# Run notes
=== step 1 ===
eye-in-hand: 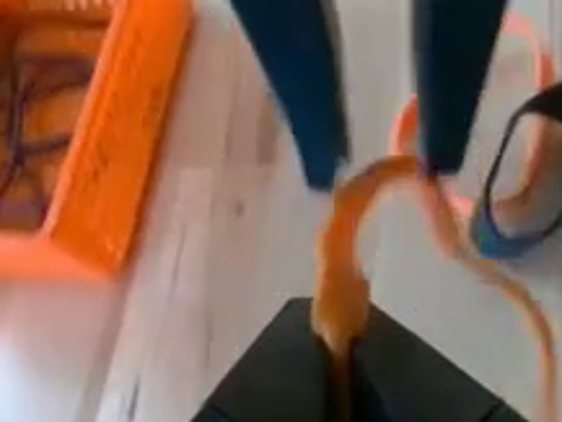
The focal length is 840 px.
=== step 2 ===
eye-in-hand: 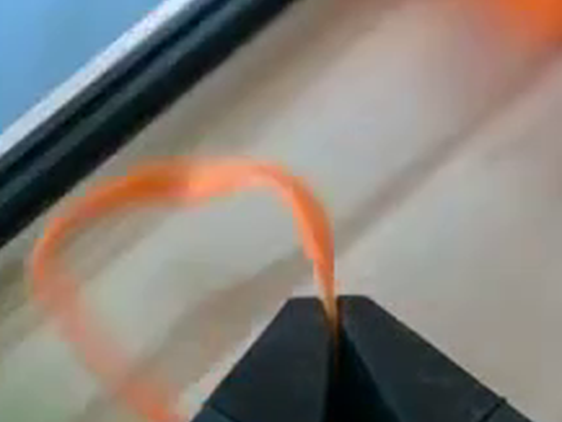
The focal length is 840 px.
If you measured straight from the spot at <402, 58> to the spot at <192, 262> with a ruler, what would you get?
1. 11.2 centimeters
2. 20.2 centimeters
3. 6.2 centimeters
1
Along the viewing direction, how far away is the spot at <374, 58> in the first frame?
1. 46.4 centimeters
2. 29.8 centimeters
2
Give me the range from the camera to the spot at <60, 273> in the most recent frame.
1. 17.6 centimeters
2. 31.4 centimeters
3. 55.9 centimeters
2
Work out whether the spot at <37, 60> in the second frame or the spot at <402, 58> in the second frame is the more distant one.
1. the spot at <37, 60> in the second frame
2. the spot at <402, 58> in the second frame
1
